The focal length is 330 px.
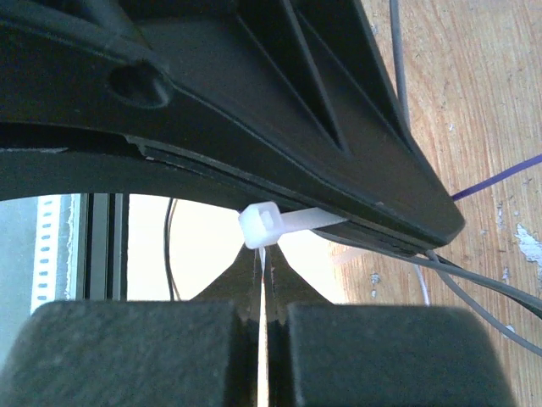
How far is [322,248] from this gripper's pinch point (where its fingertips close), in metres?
0.043

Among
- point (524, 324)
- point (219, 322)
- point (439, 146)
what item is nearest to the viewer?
point (219, 322)

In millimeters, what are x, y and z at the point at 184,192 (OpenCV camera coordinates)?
(-22, -3, 81)

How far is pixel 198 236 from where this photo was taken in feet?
0.728

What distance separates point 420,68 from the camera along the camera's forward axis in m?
0.163

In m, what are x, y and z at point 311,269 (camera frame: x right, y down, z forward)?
(0.021, 0.034, 0.179)

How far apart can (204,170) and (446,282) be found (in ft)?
0.411

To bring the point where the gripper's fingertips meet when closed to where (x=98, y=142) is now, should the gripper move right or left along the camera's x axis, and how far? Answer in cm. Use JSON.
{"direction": "left", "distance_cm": 2.8}

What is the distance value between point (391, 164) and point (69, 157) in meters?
0.071

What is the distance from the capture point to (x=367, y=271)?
164 mm

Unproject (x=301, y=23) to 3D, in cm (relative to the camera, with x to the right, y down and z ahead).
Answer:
(0.7, -4.5, 8.3)

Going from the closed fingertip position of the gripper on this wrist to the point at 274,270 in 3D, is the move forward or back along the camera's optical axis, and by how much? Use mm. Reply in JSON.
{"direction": "back", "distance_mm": 47}

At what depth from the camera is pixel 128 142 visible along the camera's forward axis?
61 millimetres

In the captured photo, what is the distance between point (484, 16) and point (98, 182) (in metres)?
0.177

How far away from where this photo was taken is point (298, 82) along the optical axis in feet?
0.238

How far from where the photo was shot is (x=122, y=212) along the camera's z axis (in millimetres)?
262

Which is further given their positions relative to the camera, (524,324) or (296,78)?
(524,324)

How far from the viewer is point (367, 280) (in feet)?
0.537

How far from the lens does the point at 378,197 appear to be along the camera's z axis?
75 mm

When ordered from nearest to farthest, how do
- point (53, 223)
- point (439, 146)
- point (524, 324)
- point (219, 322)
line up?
point (219, 322) → point (524, 324) → point (439, 146) → point (53, 223)

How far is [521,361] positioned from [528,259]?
4.0cm

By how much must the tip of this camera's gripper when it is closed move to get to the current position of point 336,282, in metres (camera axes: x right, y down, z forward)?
(0.038, 0.022, 0.022)

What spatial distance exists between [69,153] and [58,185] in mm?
12

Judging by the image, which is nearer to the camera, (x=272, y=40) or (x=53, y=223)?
(x=272, y=40)

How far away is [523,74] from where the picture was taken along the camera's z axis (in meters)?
0.141

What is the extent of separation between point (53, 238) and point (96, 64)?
0.313m

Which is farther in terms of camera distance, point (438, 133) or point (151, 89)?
point (438, 133)
